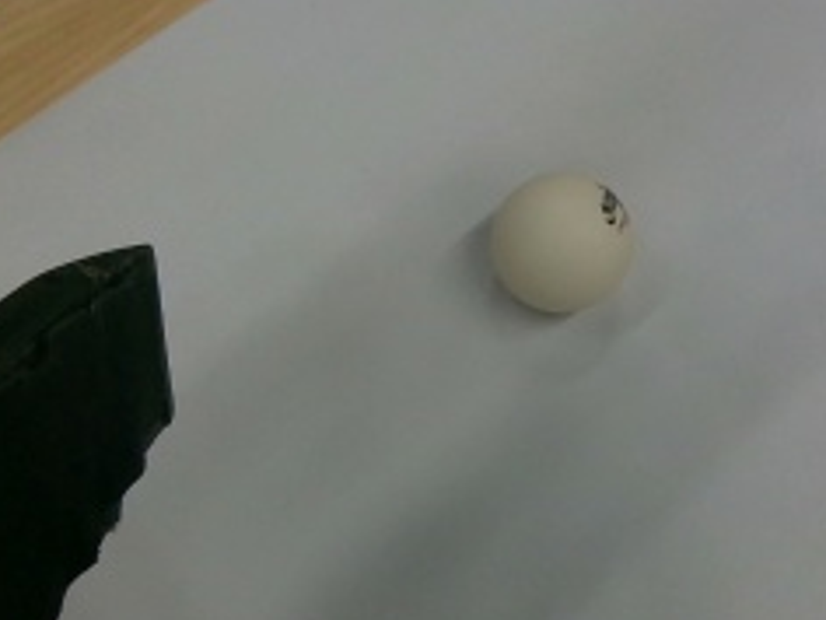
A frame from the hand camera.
1. Tell me the width of the small white ball in the real world. (Unit: centimetres) Format: JSON
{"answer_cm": 3.9}
2. How far is the small white ball from me, looking through this camera? (Unit: centimetres) Format: JSON
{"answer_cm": 20.2}
